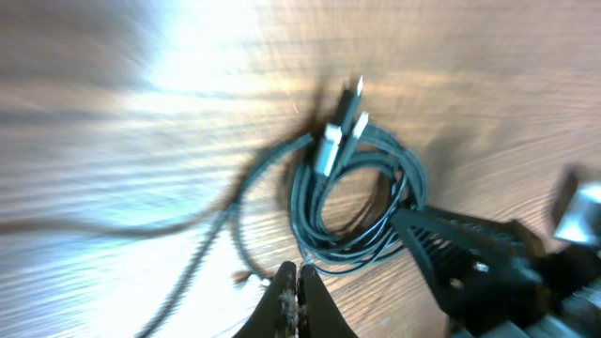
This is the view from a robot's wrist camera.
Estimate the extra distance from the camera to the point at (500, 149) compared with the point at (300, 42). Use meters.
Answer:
0.155 m
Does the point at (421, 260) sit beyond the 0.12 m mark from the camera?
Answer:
yes
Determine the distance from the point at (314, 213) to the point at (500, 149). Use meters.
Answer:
0.238 m
